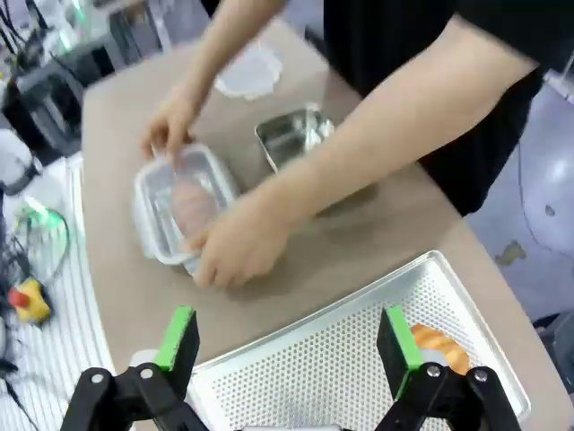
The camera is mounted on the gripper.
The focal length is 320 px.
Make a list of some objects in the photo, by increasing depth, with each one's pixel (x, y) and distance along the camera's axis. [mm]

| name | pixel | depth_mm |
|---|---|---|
| bread roll | [425, 337] | 369 |
| perforated metal tray | [326, 367] | 392 |
| bread roll | [194, 207] | 479 |
| stainless steel container | [283, 138] | 578 |
| translucent plastic lid | [255, 73] | 682 |

